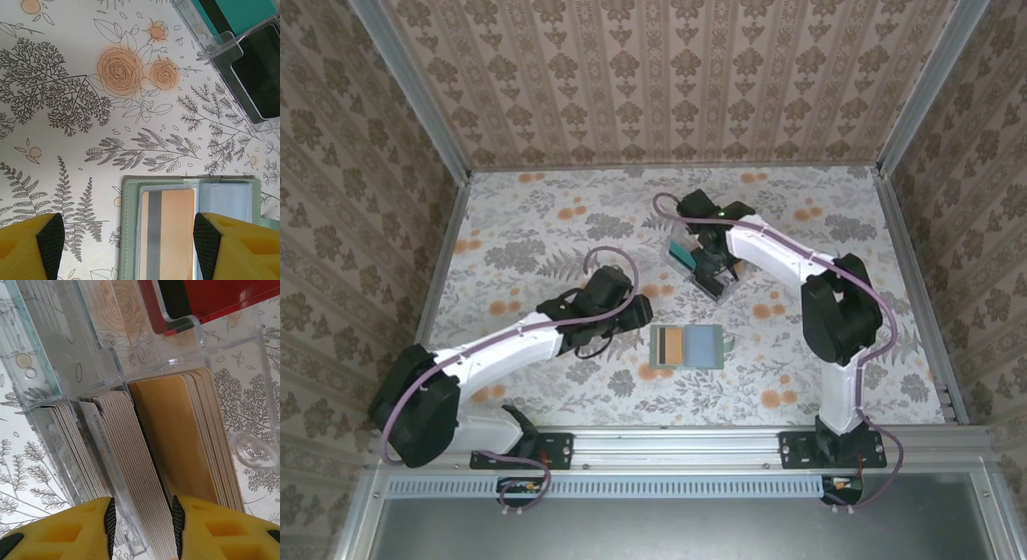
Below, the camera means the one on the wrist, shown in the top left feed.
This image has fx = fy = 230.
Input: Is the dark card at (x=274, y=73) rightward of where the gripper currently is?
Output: Yes.
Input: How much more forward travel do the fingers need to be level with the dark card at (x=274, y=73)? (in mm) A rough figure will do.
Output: Projected onto the approach axis, the distance from the fingertips to the dark card at (x=274, y=73) comes to 140 millimeters.
